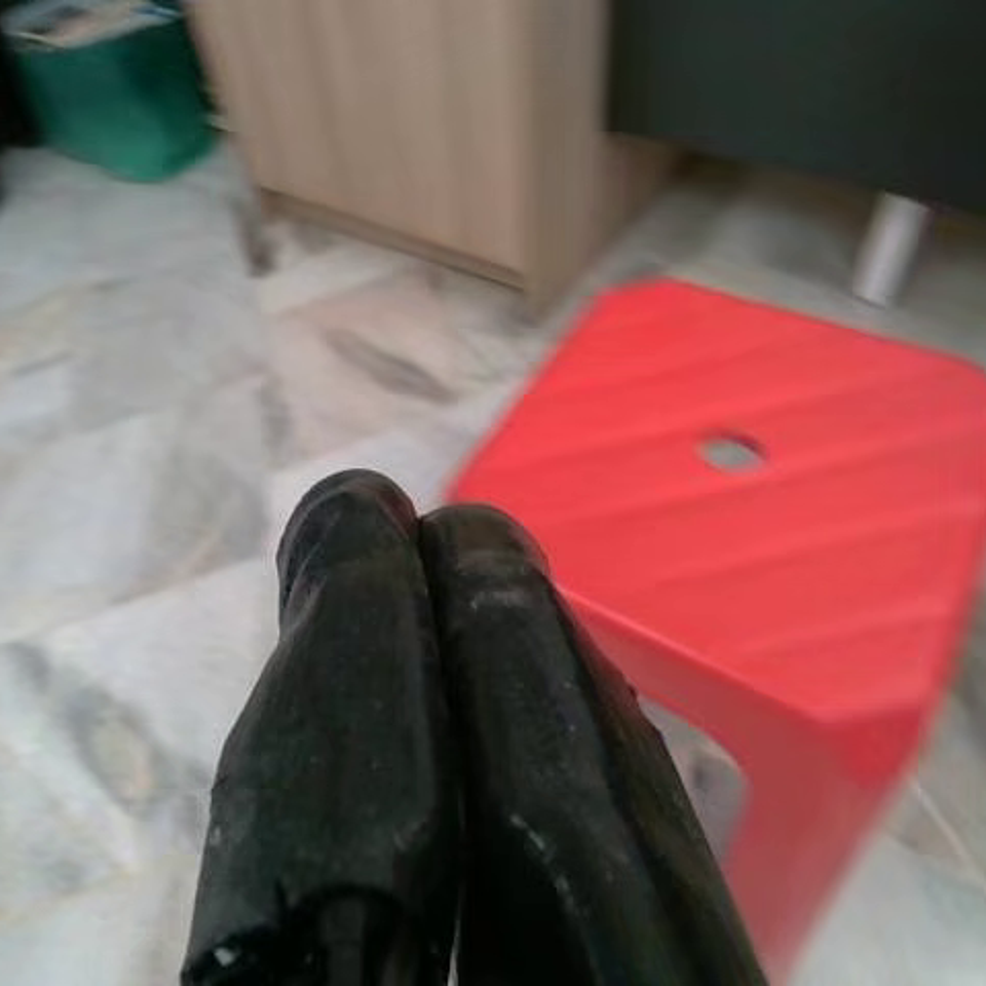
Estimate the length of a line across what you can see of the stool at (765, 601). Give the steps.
Real size ≈ 26.6 cm
Edge pixels: (492, 431), (935, 707)
Size in pixels = √((935 − 492)² + (707 − 431)²) = 522 px
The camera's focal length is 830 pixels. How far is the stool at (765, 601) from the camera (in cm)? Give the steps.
Depth = focal length × real size ÷ size in pixels = 830 × 26.6 ÷ 522 = 42.3 cm
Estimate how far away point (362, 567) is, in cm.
7.0
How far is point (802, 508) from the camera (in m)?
0.44
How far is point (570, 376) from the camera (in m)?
0.53
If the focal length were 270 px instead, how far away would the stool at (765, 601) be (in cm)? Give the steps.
Depth = focal length × real size ÷ size in pixels = 270 × 26.6 ÷ 522 = 13.8 cm
